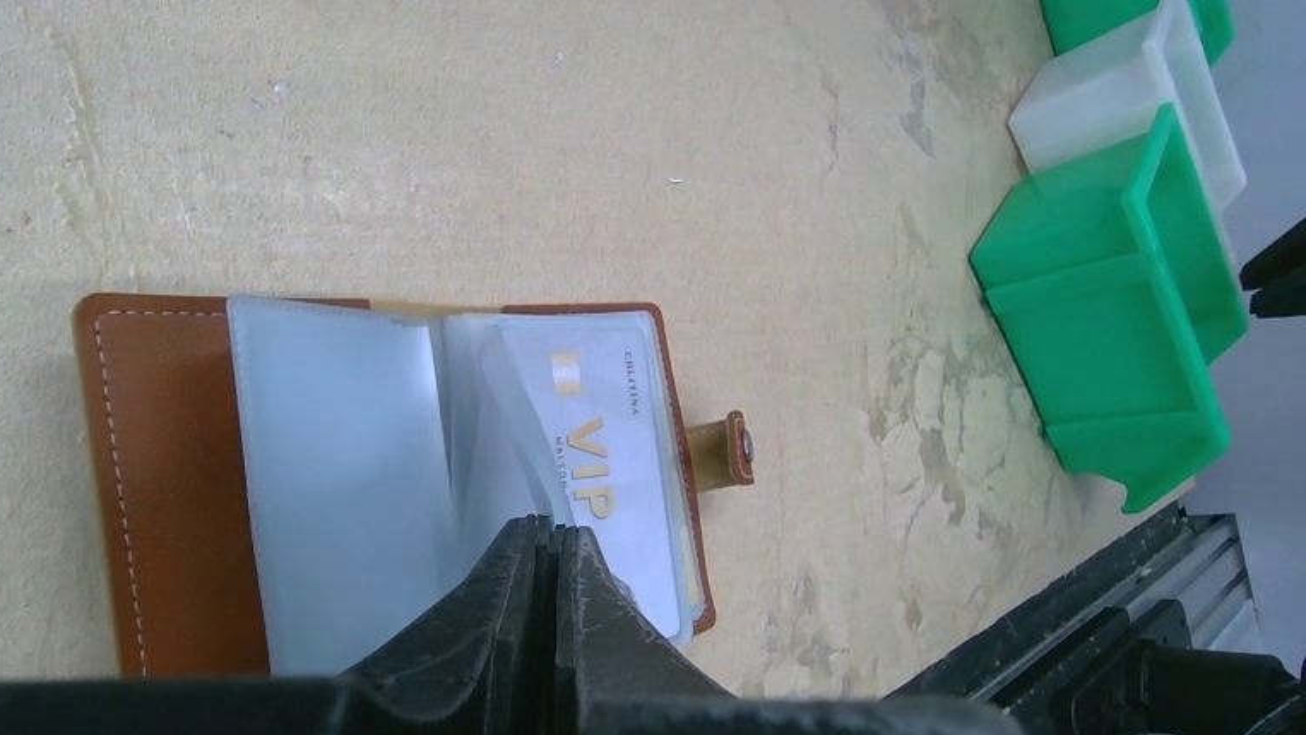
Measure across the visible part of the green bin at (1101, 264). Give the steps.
Actual span ≈ 17.7 cm
Edges: (1062, 164), (1198, 470)
Span in the image = sqrt((1198 - 1062)^2 + (470 - 164)^2) = 335 px
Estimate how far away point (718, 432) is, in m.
0.220
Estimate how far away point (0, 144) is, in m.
0.140
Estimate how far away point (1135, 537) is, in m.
0.510
